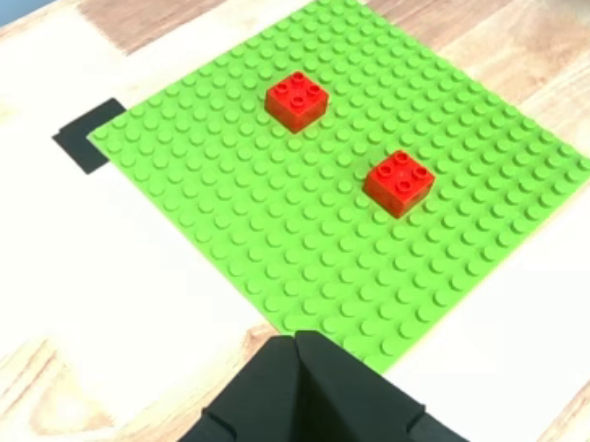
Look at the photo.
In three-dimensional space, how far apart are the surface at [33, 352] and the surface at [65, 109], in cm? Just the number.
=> 19
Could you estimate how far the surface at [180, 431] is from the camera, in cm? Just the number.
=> 33
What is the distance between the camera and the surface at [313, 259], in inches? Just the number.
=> 16
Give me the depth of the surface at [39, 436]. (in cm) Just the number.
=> 32
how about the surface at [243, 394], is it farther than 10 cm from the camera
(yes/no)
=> No
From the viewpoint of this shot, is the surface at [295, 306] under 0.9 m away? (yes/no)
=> Yes
